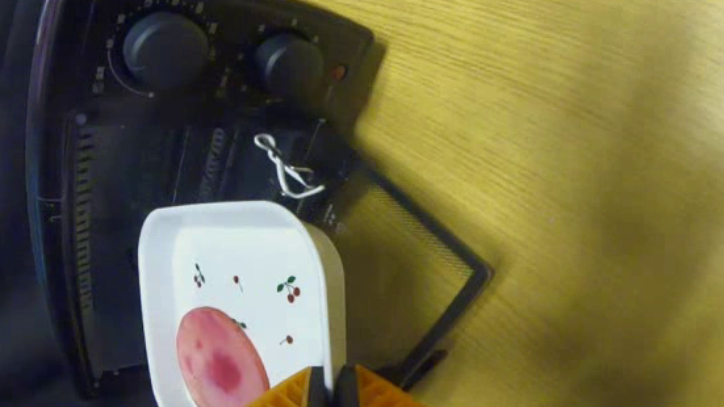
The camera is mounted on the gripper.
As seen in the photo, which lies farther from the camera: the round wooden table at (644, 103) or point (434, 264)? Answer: point (434, 264)
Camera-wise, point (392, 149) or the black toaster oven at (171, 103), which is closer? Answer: black toaster oven at (171, 103)
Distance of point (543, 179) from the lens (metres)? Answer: 0.210
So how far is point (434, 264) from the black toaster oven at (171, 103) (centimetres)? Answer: 17.9
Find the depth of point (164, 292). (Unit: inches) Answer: 8.7
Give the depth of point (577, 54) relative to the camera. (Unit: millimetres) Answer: 182
